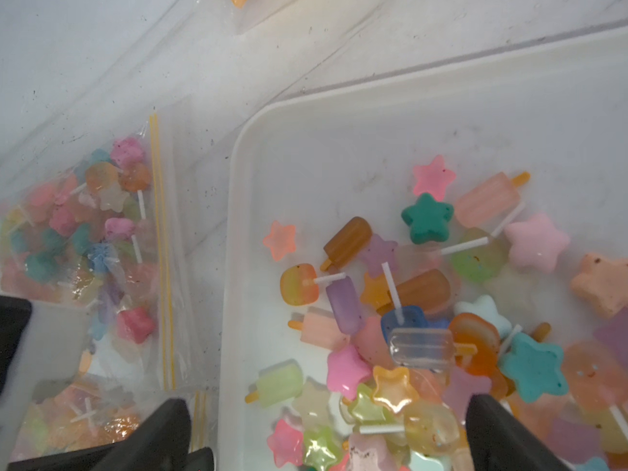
**How far away does the surface at (444,92) sit from the point where this was shot? Roughly is fine.**
7 in

**How far away does the surface at (343,235) sit from the point where this was shot? Roughly is fine.**
7 in

**the depth at the surface at (450,3)? Roughly is fine.**
7 in

**Depth to the surface at (211,381), please. Roughly is fine.**
8 in

**So is the surface at (38,466) further from the camera than 2.7 in, would you say? (yes/no)**
yes

**Tell me the distance from the viewpoint to the surface at (157,390). Roughly is fine.**
9 in

